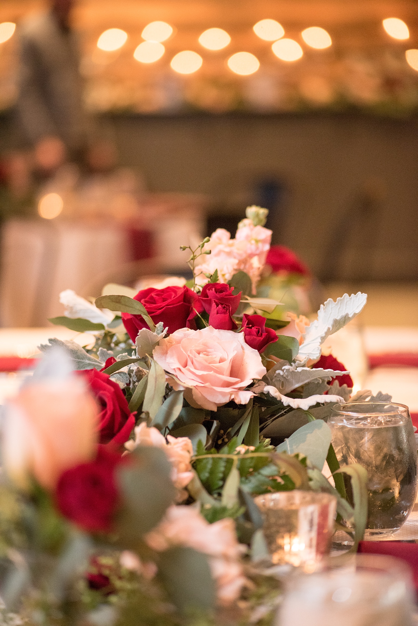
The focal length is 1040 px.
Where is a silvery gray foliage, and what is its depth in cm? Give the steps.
Position in the image: (329, 322)
Opposite edges: (296, 357), (360, 291)
Apparent span = sqrt((360 - 296)^2 + (357 - 291)^2) = 92 px
Physical span: about 8.4 cm
Depth = focal length * physical span / apparent span = 1040 * 8.4 / 92 = 95.0 cm
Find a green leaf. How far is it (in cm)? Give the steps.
Position in the image: (143, 492)
Opposite edges: (131, 546), (153, 447)
Apparent span = sqrt((153 - 131)^2 + (546 - 447)^2) = 101 px
Physical span: about 6.2 cm
Depth = focal length * physical span / apparent span = 1040 * 6.2 / 101 = 63.8 cm
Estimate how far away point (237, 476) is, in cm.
79.0
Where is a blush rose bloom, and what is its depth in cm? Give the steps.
Position in the image: (210, 366)
Opposite edges: (155, 348), (261, 377)
Apparent span = sqrt((261 - 155)^2 + (377 - 348)^2) = 110 px
Physical span: about 9.5 cm
Depth = focal length * physical span / apparent span = 1040 * 9.5 / 110 = 89.8 cm
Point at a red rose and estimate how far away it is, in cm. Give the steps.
Position in the image: (90, 492)
Opposite edges: (81, 527), (102, 445)
Apparent span = sqrt((102 - 81)^2 + (527 - 445)^2) = 85 px
Physical span: about 5.1 cm
Depth = focal length * physical span / apparent span = 1040 * 5.1 / 85 = 62.4 cm
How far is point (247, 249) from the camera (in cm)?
112.2
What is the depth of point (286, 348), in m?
0.97
